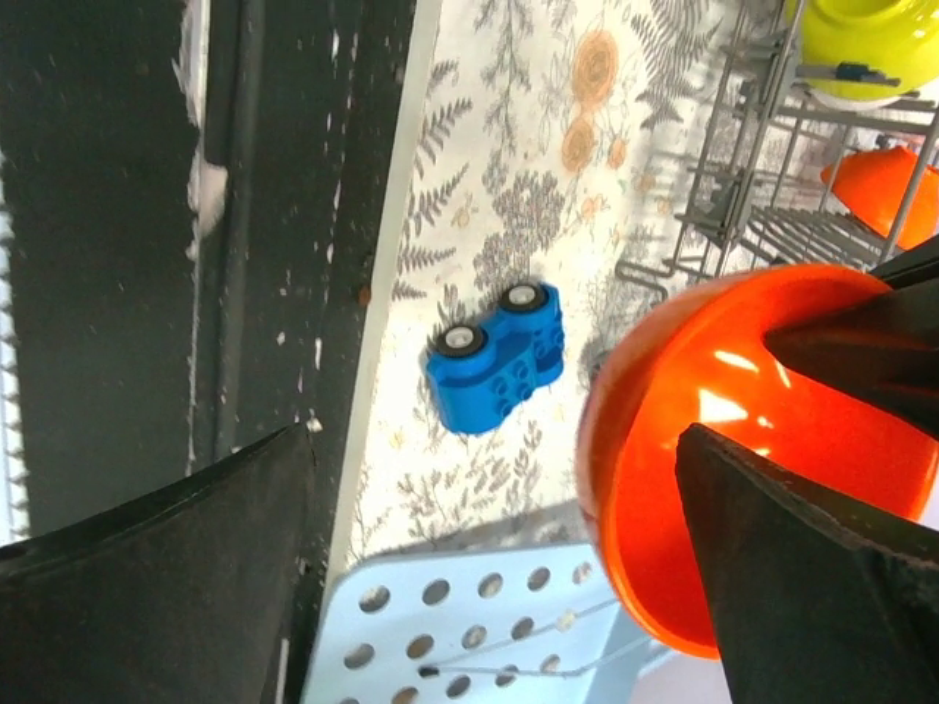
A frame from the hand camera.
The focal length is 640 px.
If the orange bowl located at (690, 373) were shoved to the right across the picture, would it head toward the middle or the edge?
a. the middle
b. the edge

b

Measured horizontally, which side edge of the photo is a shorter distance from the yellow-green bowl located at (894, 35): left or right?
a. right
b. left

a

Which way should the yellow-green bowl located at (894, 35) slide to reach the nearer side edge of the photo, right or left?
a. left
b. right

b

